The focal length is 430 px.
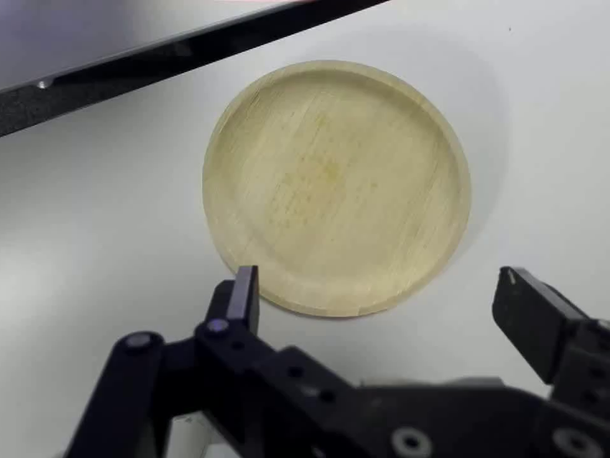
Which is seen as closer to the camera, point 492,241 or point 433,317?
point 492,241

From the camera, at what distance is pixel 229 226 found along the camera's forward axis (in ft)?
1.47

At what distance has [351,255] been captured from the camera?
1.470 feet

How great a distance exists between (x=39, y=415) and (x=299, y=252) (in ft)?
1.53

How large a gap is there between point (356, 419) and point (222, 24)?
381mm

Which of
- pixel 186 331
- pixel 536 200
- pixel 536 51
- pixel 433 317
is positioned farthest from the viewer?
pixel 186 331

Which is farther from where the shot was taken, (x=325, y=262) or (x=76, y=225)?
(x=76, y=225)

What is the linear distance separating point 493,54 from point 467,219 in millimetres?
147

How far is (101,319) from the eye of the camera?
1.732 feet

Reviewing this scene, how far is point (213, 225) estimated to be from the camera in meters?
0.44

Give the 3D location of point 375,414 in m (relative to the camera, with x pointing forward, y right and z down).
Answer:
(0.078, 0.012, 0.033)

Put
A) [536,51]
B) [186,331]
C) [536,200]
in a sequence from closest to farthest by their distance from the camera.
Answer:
[536,51] < [536,200] < [186,331]

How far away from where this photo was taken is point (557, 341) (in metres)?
0.13

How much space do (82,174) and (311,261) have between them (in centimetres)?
26.6

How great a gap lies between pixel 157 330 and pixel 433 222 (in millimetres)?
343

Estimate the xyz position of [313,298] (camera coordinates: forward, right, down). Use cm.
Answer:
(45.3, 0.9, 7.2)

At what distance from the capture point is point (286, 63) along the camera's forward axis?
401 mm

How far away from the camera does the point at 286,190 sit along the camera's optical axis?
0.44 metres

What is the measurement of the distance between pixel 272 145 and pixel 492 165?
206 mm

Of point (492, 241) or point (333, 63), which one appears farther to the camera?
point (492, 241)

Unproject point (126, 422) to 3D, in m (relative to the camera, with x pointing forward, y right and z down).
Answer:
(0.081, -0.034, 0.036)

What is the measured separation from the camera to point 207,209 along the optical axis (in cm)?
43.8

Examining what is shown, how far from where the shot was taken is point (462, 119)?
39.7 centimetres
